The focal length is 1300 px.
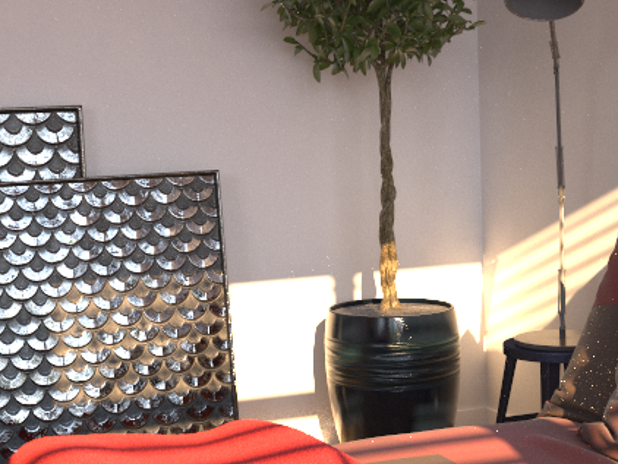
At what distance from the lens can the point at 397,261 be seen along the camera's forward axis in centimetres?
426

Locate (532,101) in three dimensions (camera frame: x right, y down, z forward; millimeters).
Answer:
(752, -441, 4435)

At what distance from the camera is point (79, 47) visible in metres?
4.17

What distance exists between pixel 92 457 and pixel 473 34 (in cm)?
297

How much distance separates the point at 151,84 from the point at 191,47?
185 millimetres

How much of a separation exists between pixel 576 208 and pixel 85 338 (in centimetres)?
163

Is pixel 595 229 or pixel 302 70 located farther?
pixel 302 70

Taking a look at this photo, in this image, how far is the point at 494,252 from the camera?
4.73 metres

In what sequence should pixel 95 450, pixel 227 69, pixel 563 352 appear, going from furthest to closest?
pixel 227 69, pixel 563 352, pixel 95 450

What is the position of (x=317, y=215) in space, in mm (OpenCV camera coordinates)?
(26, -57, 4539)

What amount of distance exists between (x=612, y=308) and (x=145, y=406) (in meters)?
1.71

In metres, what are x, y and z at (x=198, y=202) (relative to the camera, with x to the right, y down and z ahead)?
(-0.36, -0.09, 4.18)

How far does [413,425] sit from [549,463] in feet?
5.66

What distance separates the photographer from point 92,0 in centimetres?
418

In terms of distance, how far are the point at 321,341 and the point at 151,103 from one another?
104cm

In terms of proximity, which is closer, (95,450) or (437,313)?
(95,450)

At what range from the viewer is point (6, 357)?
392 cm

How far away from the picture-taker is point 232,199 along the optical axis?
14.5ft

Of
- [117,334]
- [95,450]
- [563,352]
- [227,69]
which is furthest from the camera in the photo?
[227,69]

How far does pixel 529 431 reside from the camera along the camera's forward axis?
262 centimetres

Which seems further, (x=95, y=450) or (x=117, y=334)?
(x=117, y=334)

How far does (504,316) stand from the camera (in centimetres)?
470

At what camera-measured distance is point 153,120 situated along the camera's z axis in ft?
14.0
